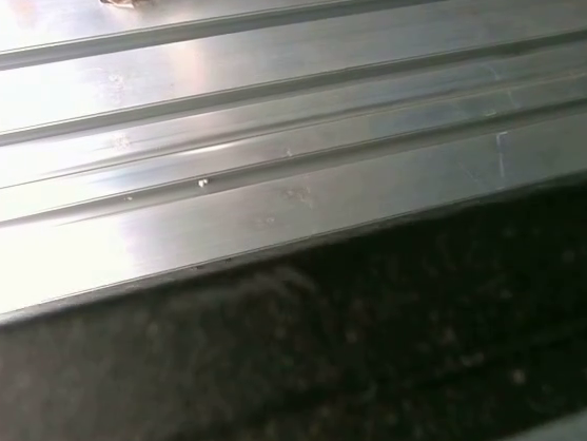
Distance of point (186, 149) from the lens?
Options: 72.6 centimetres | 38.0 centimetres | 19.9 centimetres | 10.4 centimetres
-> 19.9 centimetres
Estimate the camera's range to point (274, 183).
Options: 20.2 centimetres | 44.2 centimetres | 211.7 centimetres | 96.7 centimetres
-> 20.2 centimetres
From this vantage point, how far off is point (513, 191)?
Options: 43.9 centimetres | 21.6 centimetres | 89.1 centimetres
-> 21.6 centimetres
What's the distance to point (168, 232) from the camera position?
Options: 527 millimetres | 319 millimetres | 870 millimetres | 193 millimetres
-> 193 millimetres
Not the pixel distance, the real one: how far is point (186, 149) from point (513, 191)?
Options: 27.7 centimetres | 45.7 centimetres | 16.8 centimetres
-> 16.8 centimetres
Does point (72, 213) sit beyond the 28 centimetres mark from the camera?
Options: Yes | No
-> No
